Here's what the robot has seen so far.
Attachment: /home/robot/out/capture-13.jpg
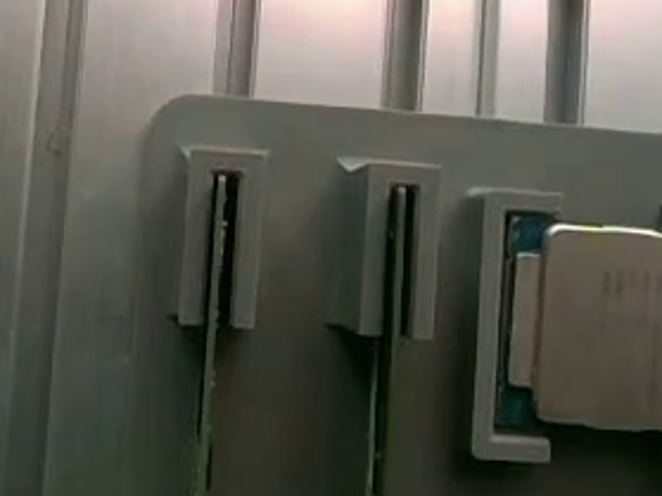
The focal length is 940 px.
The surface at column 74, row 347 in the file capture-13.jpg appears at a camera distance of 204 millimetres.
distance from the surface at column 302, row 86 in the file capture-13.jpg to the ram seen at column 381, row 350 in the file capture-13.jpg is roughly 64 millimetres
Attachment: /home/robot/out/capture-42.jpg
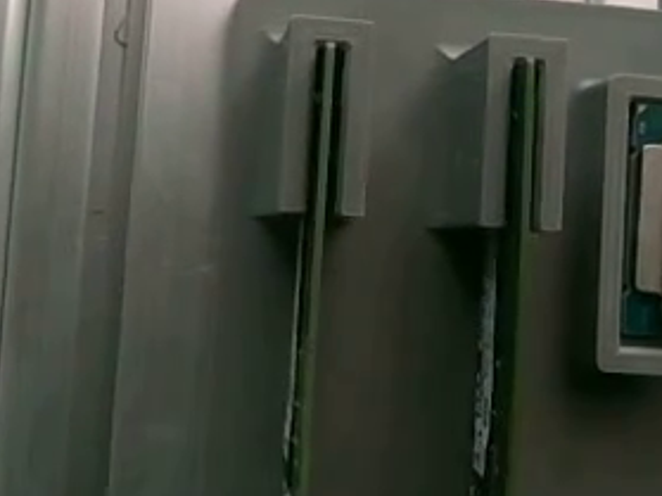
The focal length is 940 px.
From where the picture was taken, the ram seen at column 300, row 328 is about 171 millimetres away.
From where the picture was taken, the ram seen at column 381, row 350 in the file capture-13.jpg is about 193 millimetres away.
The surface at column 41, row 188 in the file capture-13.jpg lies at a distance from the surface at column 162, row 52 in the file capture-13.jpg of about 41 millimetres.
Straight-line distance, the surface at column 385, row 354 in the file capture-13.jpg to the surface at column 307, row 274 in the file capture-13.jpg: 30 millimetres.
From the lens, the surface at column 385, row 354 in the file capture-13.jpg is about 190 millimetres away.
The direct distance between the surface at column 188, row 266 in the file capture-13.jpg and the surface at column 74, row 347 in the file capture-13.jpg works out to 40 millimetres.
